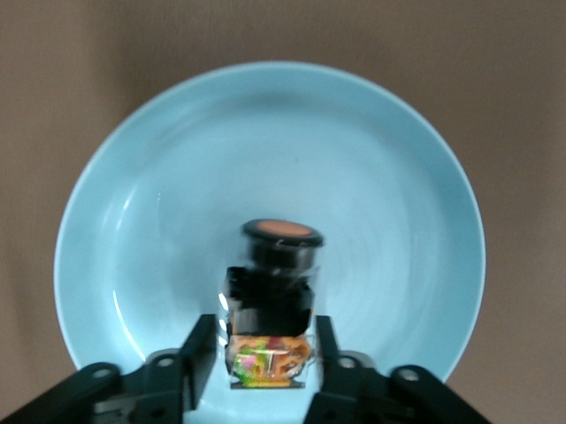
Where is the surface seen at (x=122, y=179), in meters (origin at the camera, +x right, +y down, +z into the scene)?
(-0.066, -0.015, 0.139)

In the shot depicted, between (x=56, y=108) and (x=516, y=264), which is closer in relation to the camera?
(x=56, y=108)

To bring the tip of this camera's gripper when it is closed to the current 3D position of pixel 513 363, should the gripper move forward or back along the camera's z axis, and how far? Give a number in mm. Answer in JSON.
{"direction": "forward", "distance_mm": 27}

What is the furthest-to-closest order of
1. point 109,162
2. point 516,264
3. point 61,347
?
1. point 516,264
2. point 61,347
3. point 109,162

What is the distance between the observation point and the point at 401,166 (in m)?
0.15

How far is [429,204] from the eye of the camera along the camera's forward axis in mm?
158

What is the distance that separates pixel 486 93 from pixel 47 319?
23.2 centimetres

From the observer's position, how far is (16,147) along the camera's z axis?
14.2 cm

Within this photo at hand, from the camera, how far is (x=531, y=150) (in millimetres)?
170

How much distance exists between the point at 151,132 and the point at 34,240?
0.07 m

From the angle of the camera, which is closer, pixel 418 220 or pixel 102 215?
pixel 102 215

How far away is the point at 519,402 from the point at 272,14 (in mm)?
245

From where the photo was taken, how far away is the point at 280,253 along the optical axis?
0.427ft

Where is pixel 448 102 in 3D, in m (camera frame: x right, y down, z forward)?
(0.077, -0.054, 0.161)

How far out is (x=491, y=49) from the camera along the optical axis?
0.520 feet

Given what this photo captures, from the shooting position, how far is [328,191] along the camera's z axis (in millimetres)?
155

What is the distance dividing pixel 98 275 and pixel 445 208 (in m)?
0.16

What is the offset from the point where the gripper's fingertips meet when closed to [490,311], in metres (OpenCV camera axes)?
(0.121, -0.011, 0.019)

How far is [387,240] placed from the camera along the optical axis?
0.16 metres

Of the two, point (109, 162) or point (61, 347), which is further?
point (61, 347)

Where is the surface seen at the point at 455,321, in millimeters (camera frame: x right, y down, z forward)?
(82, 51, 164)

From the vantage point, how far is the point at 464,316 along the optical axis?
16.1 cm

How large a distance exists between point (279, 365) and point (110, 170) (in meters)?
0.10

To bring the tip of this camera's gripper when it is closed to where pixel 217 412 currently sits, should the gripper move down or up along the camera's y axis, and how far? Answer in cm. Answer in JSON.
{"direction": "down", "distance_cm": 3.3}

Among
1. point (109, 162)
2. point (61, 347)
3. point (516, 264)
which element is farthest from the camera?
point (516, 264)

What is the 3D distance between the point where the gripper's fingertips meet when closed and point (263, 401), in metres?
0.03
